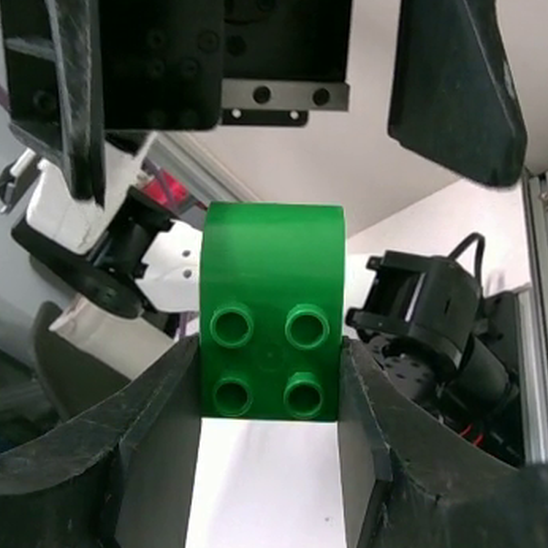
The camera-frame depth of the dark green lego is 133 mm.
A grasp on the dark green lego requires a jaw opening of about 30 mm.
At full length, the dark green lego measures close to 48 mm.
